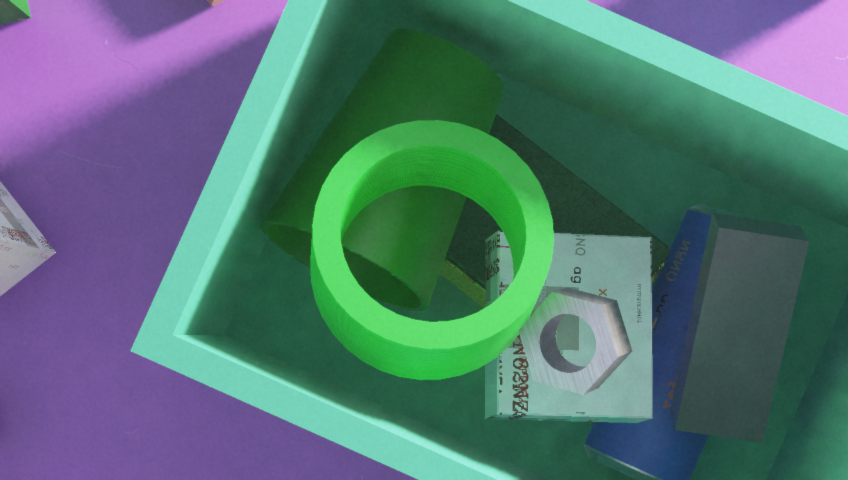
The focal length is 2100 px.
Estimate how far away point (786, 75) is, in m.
1.05
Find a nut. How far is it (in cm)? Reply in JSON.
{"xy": [548, 353], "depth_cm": 87.9}
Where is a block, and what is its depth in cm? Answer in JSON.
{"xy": [738, 327], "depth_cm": 95.4}
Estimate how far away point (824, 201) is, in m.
0.99
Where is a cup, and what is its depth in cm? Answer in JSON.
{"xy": [399, 215], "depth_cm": 91.0}
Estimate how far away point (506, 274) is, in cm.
93.7
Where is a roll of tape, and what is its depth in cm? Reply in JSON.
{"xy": [454, 170], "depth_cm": 88.9}
